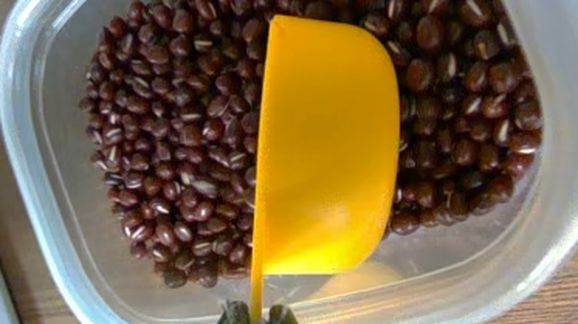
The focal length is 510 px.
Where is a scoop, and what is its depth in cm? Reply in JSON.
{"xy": [329, 113], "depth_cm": 10.2}
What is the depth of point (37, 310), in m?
0.329
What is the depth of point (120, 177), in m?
0.175
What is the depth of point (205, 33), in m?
0.151
